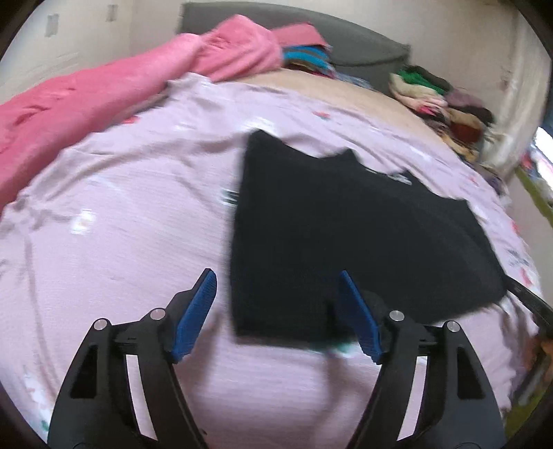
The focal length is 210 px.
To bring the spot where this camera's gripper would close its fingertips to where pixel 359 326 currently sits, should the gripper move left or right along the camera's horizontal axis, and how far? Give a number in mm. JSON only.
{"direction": "right", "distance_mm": 37}

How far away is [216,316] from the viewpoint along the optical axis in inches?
5.37

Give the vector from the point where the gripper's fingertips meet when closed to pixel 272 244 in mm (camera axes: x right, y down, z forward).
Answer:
(-2, -16, 36)

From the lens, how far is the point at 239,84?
1.707ft

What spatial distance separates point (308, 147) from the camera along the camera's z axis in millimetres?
307

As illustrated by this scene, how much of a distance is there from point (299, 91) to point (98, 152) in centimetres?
74.1

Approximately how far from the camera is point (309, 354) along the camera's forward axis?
0.126m

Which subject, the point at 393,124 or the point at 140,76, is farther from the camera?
the point at 393,124

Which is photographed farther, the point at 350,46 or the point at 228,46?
the point at 350,46

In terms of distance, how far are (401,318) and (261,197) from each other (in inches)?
6.12

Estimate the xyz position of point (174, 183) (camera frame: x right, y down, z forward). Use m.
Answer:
(-0.111, -0.039, 0.211)

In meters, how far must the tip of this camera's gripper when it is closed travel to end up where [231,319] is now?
0.048

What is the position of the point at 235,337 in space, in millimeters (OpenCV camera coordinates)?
(-28, 80, 128)

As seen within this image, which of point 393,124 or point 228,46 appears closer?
point 393,124

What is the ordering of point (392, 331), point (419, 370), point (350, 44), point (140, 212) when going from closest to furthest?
point (392, 331) → point (419, 370) → point (140, 212) → point (350, 44)

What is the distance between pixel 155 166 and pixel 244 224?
14.6cm

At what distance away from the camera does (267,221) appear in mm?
182

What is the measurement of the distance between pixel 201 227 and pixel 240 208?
0.041 metres

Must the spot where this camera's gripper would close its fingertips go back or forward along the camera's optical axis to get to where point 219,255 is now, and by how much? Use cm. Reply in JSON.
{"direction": "forward", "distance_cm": 4.2}

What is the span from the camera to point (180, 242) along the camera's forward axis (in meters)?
0.171

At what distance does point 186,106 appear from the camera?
40.2 cm

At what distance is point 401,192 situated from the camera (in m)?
0.277

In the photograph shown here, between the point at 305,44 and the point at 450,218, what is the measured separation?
151.6cm

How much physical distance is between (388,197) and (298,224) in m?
0.148

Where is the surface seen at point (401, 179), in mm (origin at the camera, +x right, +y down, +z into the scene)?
(206, -67, 304)

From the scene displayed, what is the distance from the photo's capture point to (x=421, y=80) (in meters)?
1.101

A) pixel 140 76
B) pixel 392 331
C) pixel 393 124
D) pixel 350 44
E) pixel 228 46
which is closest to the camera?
pixel 392 331
